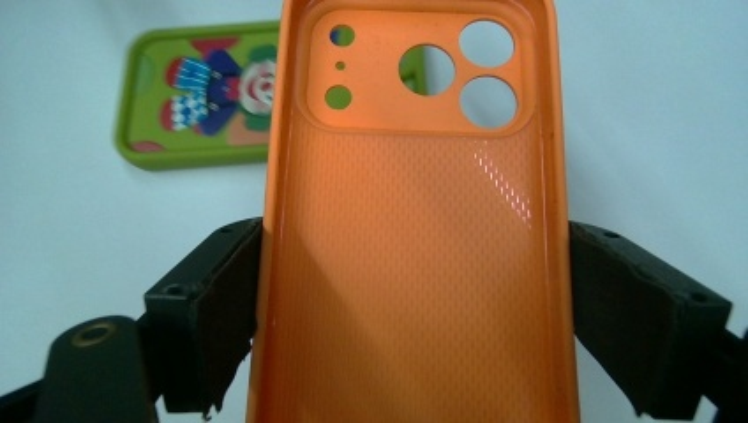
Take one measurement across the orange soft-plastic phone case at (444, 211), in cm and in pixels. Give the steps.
Physical size ≈ 6.7 cm
Endpoints: (267, 211), (565, 211)
Apparent size = 565 - 267 = 298 px
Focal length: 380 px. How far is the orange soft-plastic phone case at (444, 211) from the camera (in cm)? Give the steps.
Depth = focal length × physical size / apparent size = 380 × 6.7 / 298 = 8.5 cm
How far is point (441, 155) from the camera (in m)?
0.093
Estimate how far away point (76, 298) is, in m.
0.176
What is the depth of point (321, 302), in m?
0.086
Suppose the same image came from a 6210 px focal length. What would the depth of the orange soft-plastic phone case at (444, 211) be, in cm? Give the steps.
Depth = focal length × physical size / apparent size = 6210 × 6.7 / 298 = 139.6 cm
